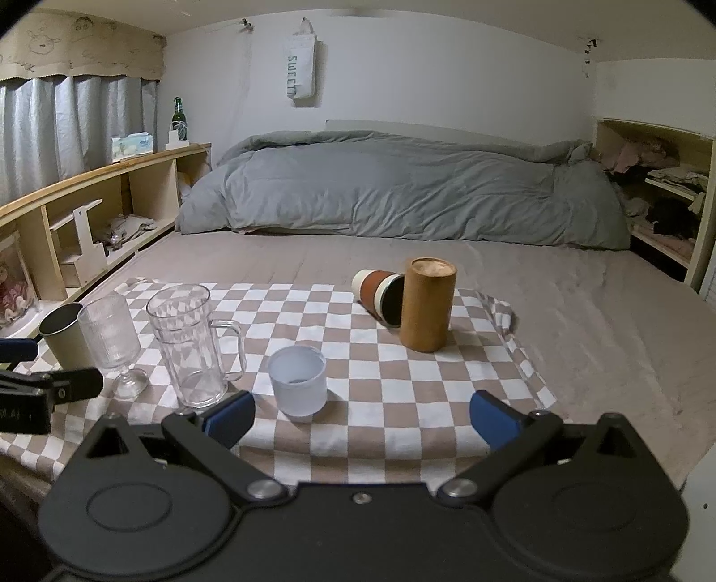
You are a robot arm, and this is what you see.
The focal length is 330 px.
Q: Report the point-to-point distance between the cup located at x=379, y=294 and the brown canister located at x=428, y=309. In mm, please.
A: Looks like 84mm.
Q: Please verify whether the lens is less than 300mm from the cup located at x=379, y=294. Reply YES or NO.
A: NO
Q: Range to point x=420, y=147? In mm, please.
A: Roughly 1276mm from the viewpoint.
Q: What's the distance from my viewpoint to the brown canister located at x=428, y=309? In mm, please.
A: 435mm or so.
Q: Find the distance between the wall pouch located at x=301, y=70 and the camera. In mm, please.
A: Its depth is about 1103mm.
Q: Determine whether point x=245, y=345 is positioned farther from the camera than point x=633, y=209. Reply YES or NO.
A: NO
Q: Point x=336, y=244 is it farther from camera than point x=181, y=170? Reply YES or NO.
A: NO
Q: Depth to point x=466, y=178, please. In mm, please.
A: Around 1200mm.
